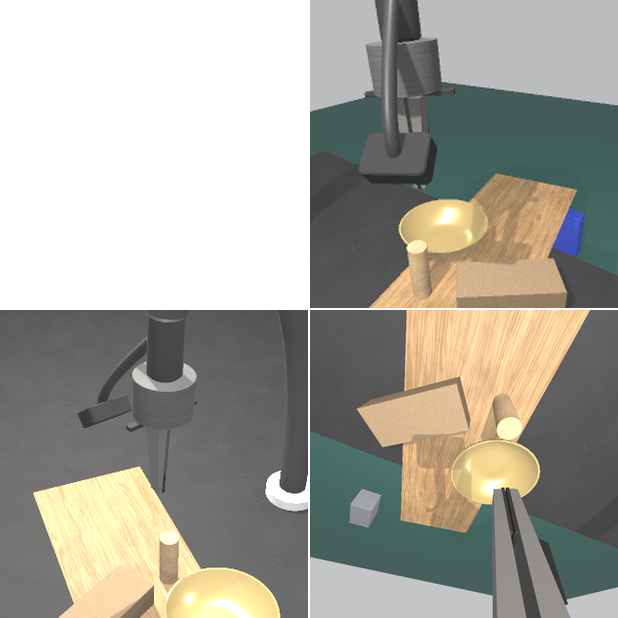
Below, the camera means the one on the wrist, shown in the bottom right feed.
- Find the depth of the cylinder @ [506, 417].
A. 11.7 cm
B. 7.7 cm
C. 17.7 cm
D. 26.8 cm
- C
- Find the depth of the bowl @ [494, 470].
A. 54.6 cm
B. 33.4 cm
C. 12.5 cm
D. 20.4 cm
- B
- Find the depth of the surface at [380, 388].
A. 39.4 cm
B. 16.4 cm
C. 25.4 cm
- C
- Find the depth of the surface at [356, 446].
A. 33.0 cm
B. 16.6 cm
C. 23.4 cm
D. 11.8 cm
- A
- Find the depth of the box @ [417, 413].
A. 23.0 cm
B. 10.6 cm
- A
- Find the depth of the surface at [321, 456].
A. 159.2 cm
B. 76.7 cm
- A
